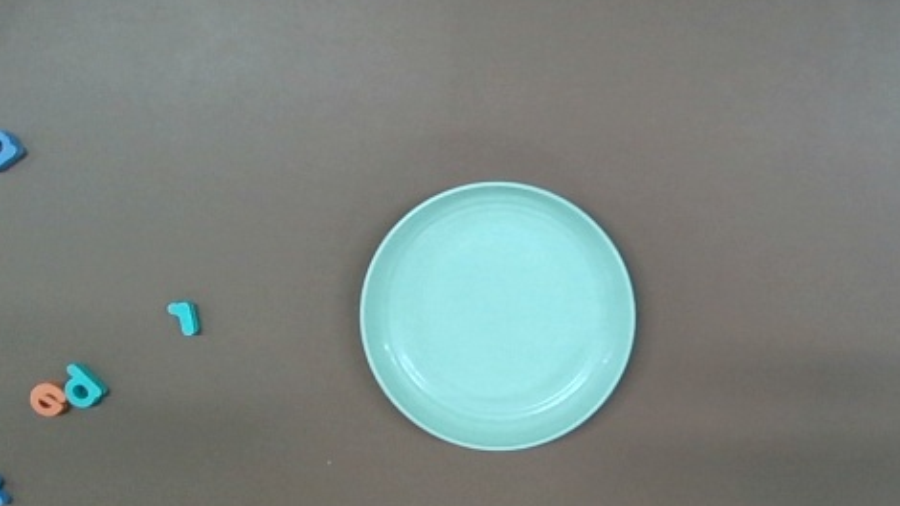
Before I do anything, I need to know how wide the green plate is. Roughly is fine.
roughly 20 cm

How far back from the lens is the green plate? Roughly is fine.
The green plate sits about 56 cm away.

